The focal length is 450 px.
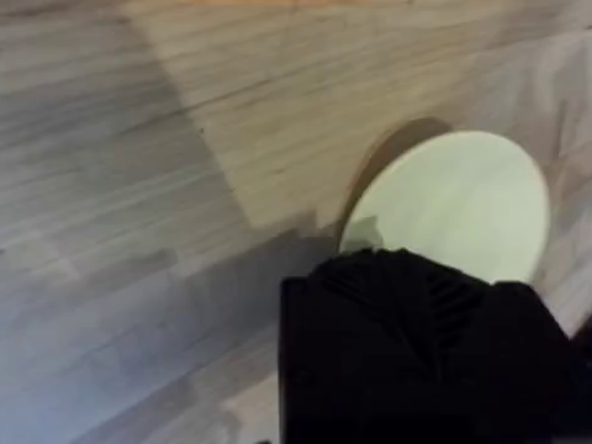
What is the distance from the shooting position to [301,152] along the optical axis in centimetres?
17.0

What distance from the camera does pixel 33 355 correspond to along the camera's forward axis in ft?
0.400

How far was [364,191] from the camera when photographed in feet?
0.617

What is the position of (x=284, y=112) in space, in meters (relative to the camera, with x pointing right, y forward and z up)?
(-0.004, 0.159, 0.038)

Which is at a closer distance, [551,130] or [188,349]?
[188,349]

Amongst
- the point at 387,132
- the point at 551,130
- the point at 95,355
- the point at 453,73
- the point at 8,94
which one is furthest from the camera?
the point at 551,130

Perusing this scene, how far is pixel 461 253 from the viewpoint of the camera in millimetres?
219

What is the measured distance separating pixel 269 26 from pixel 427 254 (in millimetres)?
124

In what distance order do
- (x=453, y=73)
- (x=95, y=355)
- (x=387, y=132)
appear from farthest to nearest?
(x=453, y=73) > (x=387, y=132) > (x=95, y=355)

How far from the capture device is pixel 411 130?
20.4cm

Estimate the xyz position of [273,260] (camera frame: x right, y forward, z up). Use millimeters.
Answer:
(-9, 177, -15)

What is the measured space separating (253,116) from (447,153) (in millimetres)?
93

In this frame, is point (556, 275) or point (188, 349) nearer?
point (188, 349)

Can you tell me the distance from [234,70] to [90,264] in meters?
0.073

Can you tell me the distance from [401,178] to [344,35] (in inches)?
2.57

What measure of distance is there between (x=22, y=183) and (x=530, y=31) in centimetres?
27.1

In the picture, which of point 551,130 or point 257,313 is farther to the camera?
point 551,130

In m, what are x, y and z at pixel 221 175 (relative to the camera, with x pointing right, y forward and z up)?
(-0.025, 0.149, 0.015)

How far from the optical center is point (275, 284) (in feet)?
0.598

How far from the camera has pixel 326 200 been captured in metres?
0.188

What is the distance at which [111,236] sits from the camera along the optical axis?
0.421ft

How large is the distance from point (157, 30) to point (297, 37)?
2.03 inches

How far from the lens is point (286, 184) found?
170 millimetres
